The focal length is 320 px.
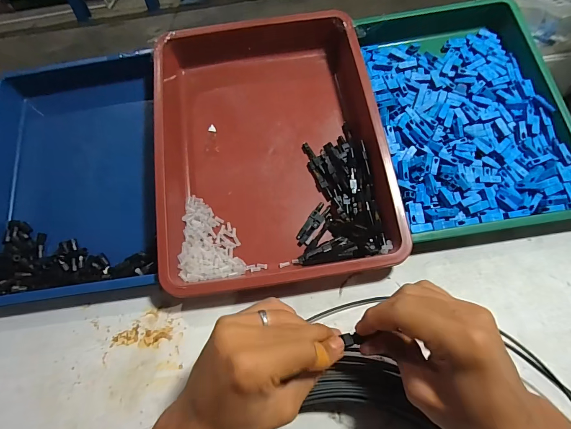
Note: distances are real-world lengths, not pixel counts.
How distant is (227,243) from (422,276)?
22.6cm

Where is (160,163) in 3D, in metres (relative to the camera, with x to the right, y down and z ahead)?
(-0.144, -0.059, 0.369)

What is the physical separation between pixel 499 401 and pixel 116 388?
31.7 centimetres

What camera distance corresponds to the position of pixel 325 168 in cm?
40.7

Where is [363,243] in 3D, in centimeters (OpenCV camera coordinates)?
(8.9, 3.3, 36.9)

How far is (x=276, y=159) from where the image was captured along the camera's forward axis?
42.2cm

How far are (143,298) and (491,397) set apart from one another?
13.24 inches

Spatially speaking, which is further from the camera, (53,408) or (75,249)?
(75,249)

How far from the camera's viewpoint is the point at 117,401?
30.1 centimetres

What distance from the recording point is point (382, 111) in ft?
1.358

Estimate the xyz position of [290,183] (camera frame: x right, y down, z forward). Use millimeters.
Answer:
(7, -41, 412)

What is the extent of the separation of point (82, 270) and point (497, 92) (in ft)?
1.872

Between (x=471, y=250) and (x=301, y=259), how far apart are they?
19.3cm

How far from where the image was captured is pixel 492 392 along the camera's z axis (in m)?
0.192

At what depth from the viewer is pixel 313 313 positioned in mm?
340

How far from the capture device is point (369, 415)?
0.275m

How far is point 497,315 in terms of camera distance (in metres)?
0.326

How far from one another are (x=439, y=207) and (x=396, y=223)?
72 millimetres

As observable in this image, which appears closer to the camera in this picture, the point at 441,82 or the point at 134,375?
the point at 134,375

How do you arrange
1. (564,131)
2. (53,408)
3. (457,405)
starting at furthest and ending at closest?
(564,131), (53,408), (457,405)

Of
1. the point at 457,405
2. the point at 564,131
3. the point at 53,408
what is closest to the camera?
the point at 457,405

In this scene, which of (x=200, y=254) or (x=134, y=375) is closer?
(x=134, y=375)

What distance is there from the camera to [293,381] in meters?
0.226
